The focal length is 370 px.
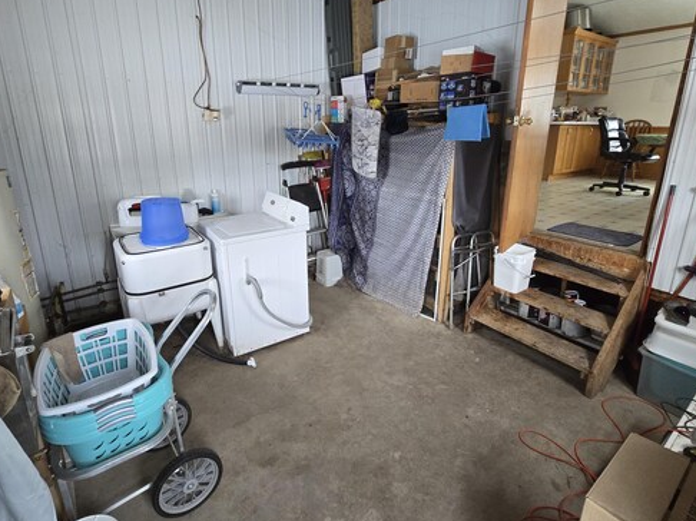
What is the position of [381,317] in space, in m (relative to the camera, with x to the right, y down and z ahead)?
(0.27, 0.43, 3.00)

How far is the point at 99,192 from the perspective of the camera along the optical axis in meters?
2.67

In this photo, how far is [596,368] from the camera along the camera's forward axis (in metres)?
2.09

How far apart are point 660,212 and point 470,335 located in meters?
1.38

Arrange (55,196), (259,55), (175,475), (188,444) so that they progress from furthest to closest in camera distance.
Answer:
(259,55), (55,196), (188,444), (175,475)

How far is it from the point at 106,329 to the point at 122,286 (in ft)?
1.74

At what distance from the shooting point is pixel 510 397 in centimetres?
217

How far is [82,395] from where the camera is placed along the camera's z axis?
1585 millimetres

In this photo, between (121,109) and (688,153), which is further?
(121,109)

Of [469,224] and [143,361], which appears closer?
[143,361]

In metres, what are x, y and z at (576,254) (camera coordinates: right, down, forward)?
(1.48, -0.05, 2.43)

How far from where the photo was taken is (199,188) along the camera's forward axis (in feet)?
10.2

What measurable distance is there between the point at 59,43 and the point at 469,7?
2.92 m

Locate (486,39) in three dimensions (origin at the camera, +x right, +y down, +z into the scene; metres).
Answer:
(1.08, -1.73, 2.78)

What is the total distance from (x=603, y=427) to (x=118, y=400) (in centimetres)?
219

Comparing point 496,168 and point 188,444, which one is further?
point 496,168

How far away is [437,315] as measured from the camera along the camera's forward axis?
289cm

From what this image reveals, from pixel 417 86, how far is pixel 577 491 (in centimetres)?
266

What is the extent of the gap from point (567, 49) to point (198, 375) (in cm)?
630

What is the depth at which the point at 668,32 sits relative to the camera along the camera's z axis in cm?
578

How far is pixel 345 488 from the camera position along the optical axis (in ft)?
5.43

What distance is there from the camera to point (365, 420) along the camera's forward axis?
6.58ft

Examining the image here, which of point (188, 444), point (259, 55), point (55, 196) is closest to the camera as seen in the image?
point (188, 444)
